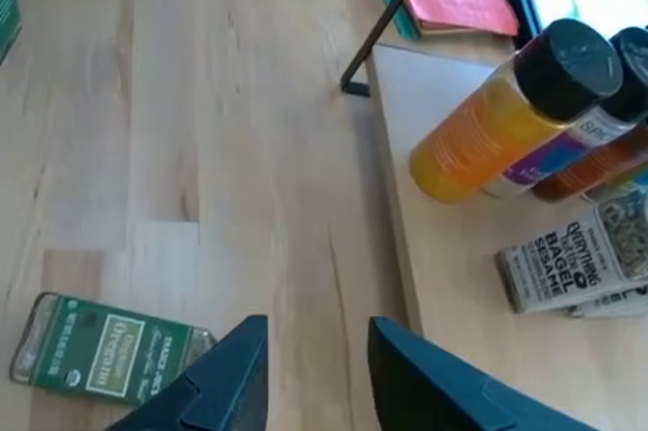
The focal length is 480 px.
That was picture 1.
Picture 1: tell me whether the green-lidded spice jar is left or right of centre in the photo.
left
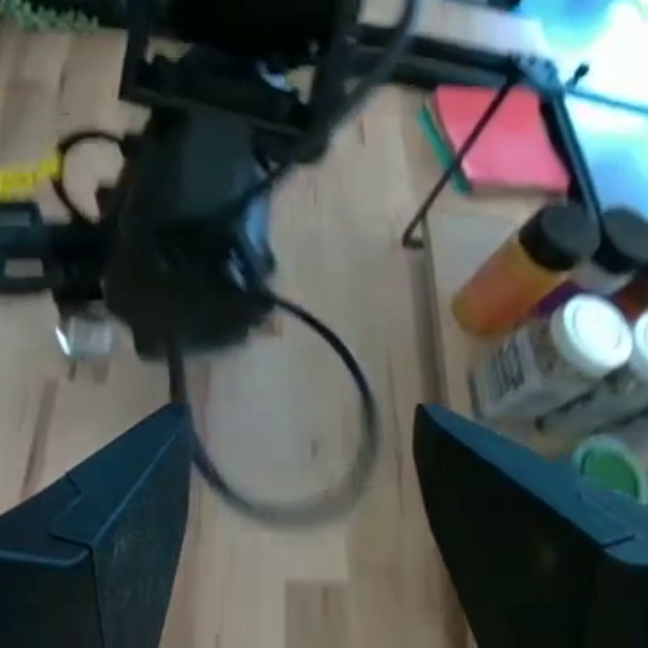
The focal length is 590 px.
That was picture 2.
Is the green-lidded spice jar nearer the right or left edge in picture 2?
right
